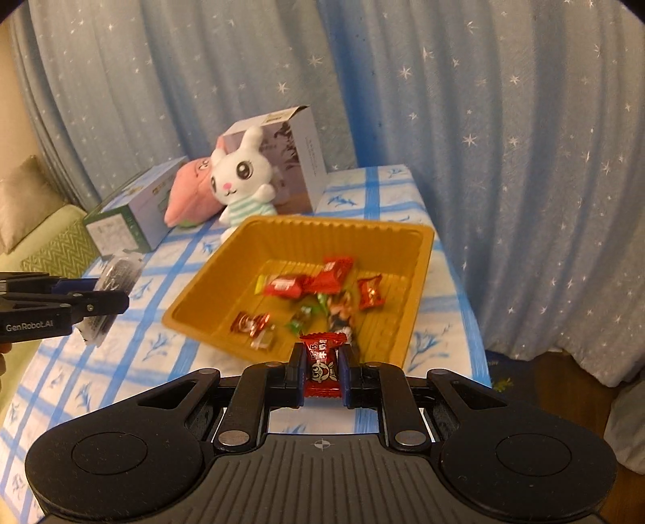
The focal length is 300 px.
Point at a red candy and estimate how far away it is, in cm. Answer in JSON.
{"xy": [321, 383], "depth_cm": 13.2}
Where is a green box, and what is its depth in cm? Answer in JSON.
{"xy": [128, 221], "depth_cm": 54.3}
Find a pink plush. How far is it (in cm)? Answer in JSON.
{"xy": [193, 202], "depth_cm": 56.5}
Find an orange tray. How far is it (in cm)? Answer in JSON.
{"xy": [267, 244], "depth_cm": 44.9}
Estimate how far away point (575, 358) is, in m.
0.84
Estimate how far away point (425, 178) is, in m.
0.65
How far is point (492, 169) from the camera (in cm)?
55.5
